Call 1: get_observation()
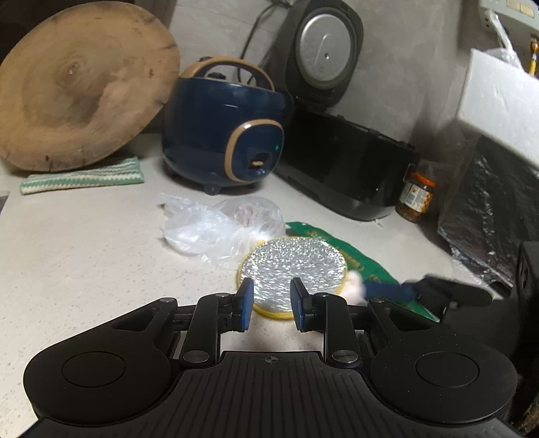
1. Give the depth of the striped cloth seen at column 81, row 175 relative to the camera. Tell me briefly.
Estimated at 316 millimetres.
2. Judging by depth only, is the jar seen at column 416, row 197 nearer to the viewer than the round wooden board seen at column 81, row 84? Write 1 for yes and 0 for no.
0
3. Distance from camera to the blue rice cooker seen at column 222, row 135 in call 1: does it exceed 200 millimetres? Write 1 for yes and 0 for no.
1
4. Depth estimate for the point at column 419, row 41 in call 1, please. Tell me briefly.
About 468 millimetres.
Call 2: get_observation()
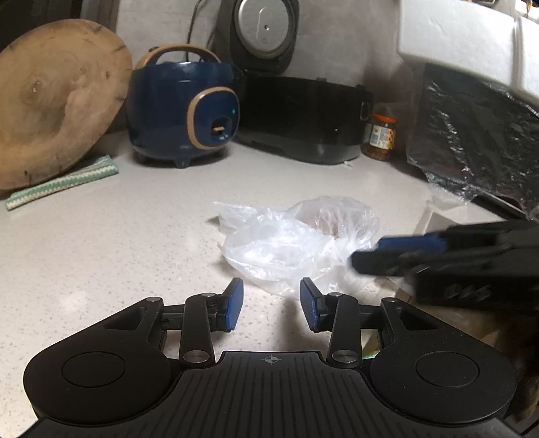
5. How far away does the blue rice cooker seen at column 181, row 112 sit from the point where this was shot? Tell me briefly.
336 millimetres or so.
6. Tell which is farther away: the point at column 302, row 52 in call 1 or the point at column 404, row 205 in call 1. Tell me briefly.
the point at column 404, row 205 in call 1
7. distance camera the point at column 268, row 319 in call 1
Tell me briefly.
215 millimetres or so.
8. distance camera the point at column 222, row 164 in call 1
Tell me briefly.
351 millimetres, roughly.
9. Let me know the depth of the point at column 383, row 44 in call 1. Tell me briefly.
Somewhere near 552 millimetres.
